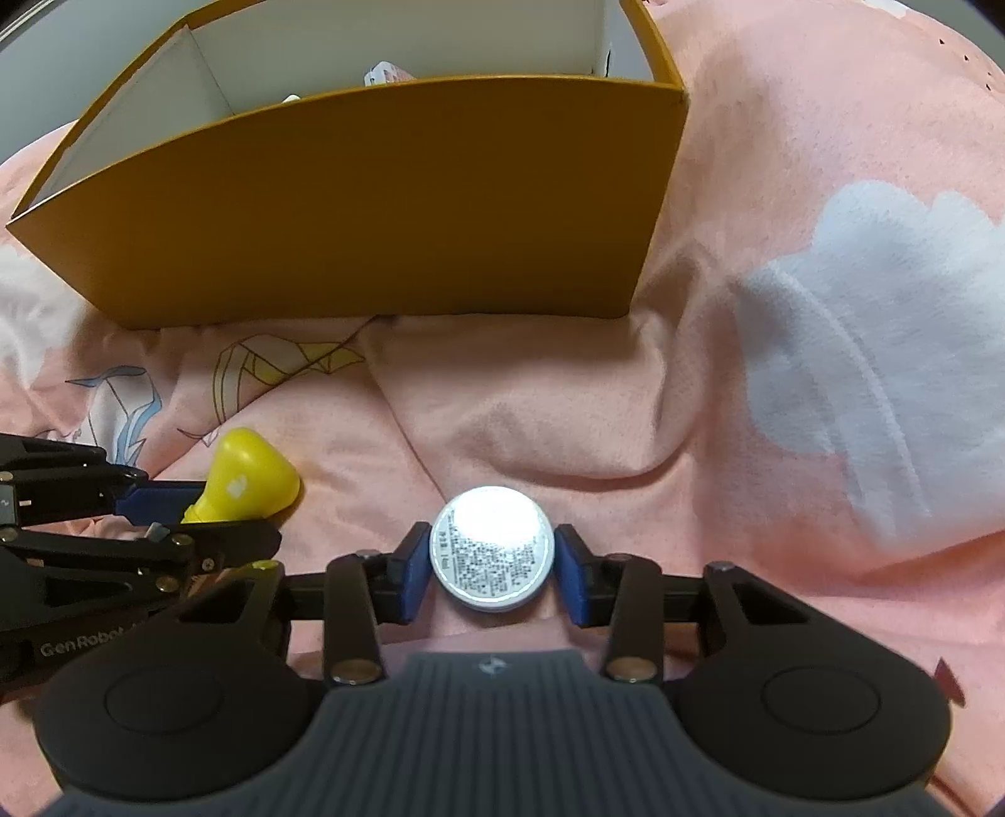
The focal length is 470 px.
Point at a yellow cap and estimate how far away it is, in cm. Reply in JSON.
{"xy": [252, 478], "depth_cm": 15.4}
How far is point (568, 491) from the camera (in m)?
0.164
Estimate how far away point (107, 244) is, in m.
0.146
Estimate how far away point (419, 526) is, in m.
0.139
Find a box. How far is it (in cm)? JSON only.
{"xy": [377, 208], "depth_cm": 14.2}
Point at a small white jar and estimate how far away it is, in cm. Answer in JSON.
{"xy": [492, 548], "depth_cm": 13.1}
